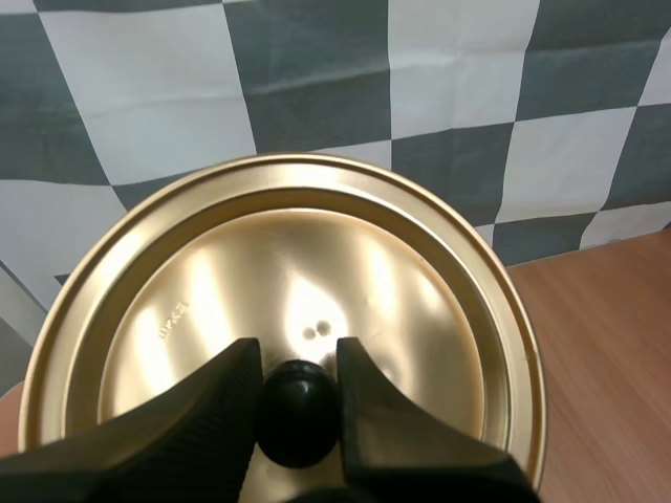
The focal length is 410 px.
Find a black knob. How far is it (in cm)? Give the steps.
Position in the image: (297, 419)
Edge pixels: (297, 361), (297, 467)
Apparent span = 467 - 361 = 106 px
Real span ~ 2.9 cm
Distance = focal length * real span / apparent span = 410 * 2.9 / 106 = 11.2 cm
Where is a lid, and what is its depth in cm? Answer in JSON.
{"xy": [297, 252], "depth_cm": 15.7}
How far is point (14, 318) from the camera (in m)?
0.524
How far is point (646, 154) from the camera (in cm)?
53.2
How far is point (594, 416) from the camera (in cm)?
48.6
